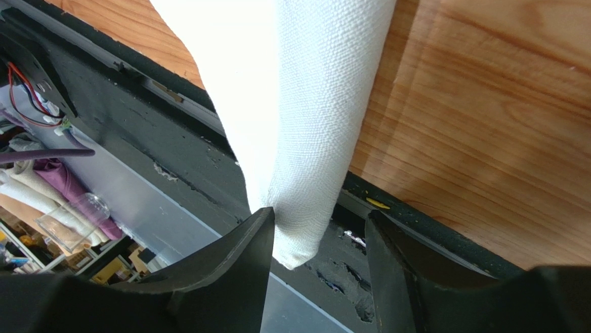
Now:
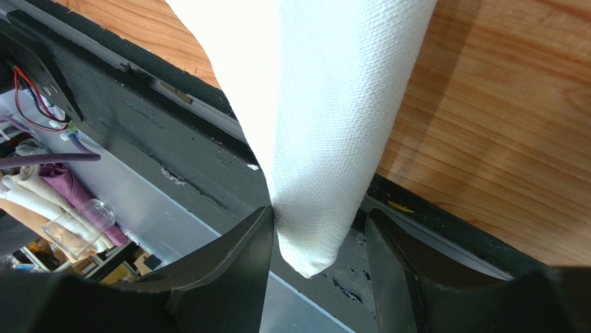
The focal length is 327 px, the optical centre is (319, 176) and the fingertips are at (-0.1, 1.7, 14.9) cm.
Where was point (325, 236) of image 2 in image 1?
[305, 231]
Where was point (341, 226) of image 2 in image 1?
[319, 221]
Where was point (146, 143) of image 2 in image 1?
[139, 140]
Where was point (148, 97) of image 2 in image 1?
[140, 96]
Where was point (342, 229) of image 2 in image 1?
[321, 224]
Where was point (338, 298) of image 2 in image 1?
[322, 289]
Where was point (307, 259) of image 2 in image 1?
[289, 252]
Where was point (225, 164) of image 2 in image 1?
[214, 162]
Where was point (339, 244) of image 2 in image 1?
[319, 237]
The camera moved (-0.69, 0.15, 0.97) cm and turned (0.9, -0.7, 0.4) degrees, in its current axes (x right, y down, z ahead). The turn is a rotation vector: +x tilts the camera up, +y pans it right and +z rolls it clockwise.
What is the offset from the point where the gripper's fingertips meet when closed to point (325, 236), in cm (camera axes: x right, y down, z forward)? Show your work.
Same point in image 1: (305, 231)
Lens distortion: small
With the camera's turn undone = (305, 231) rotated by (-0.9, 0.7, -0.4) degrees = (309, 236)
Disparity in x = 309 - 325 = -16 px
Pixels from centre = 309 - 319 = -10 px
Depth = (focal length · move right - pixels from centre · move ahead) / disparity = (327 · (-0.69) - (-10) · 0.97) / (-16) = (-225.63 - (-9.7)) / (-16) = -215.93 / (-16) = 13.5 cm
Right of the camera = (x - centre x) · depth / focal length = (325 - 319) · 13.5 / 327 = 0.2 cm
Down from the camera = (y - centre y) · depth / focal length = (236 - 176) · 13.5 / 327 = 2.5 cm
Offset = (right, down, depth) - fingertips = (0.2, 2.5, 13.5) - (-0.1, 1.7, 14.9) = (0.3, 0.8, -1.4) cm
If I closed now, would that point be between the fingertips? yes
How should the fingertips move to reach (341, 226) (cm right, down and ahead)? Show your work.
Same point in image 1: (319, 221)
Lens distortion: small
With the camera's turn undone = (319, 221) rotated by (-0.9, 0.7, -0.4) degrees = (323, 226)
Disparity in x = 323 - 341 = -18 px
Pixels from centre = 323 - 319 = 4 px
Depth = (focal length · move right - pixels from centre · move ahead) / disparity = (327 · (-0.69) - 4 · 0.97) / (-18) = (-225.63 - 3.88) / (-18) = -229.51 / (-18) = 12.8 cm
Right of the camera = (x - centre x) · depth / focal length = (341 - 319) · 12.8 / 327 = 0.9 cm
Down from the camera = (y - centre y) · depth / focal length = (226 - 176) · 12.8 / 327 = 2.0 cm
Offset = (right, down, depth) - fingertips = (0.9, 2.0, 12.8) - (-0.1, 1.7, 14.9) = (1.0, 0.3, -2.1) cm
If I closed now, would that point be between the fingertips? maybe
